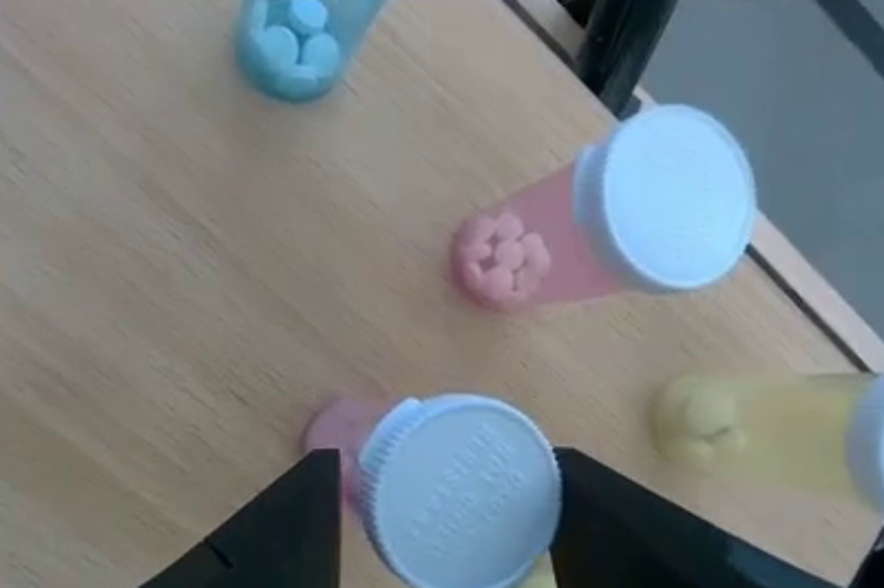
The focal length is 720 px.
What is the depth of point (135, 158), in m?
0.14
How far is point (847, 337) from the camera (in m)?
0.23
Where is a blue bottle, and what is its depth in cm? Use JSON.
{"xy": [297, 25], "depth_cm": 13.9}
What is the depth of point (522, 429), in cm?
9.2
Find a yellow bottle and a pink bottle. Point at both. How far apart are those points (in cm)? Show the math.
Yellow bottle: at (838, 441), depth ≈ 12.0 cm
Pink bottle: at (449, 496), depth ≈ 9.0 cm
Gap across the image ≈ 6.8 cm
Depth gap = 12.0 - 9.0 = 3.0 cm
Distance = sqrt(gap across the image^2 + depth gap^2) = sqrt(6.8^2 + 3.0^2) = 7.4 cm
